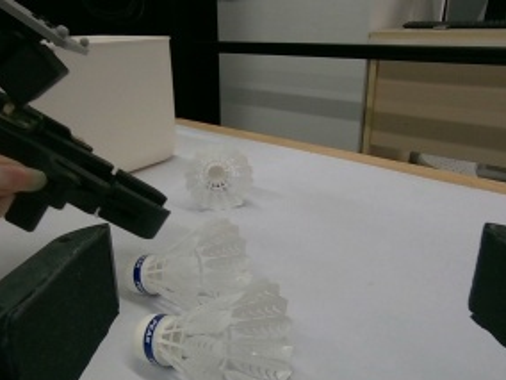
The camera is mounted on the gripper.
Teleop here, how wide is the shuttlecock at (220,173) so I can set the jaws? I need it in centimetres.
Just about 6.4cm.
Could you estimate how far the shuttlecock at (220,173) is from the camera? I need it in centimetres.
Close to 37.2cm.
